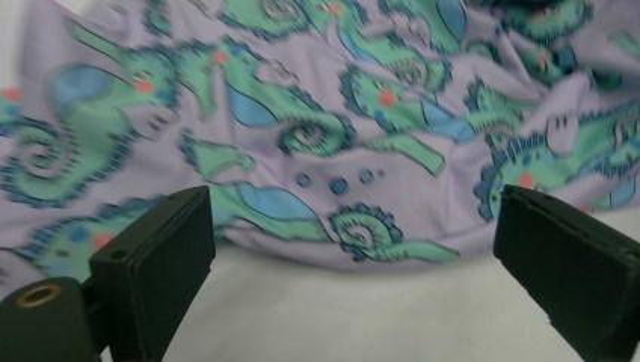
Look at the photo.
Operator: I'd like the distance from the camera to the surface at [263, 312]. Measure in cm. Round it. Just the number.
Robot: 13
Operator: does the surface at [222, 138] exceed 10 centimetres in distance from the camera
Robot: yes
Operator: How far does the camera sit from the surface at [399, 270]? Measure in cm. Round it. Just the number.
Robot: 15
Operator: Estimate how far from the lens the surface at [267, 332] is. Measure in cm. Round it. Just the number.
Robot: 13
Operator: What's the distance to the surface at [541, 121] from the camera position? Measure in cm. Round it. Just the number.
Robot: 19
